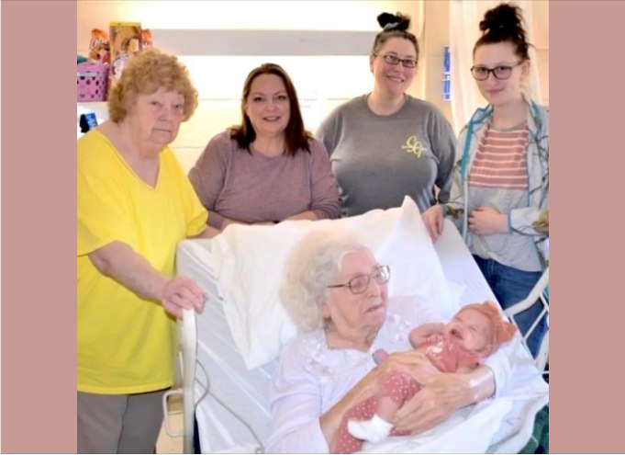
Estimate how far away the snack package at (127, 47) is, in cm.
318.0
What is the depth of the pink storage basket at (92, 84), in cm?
310.2
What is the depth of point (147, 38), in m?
3.22
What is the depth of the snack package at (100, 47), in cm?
319.3
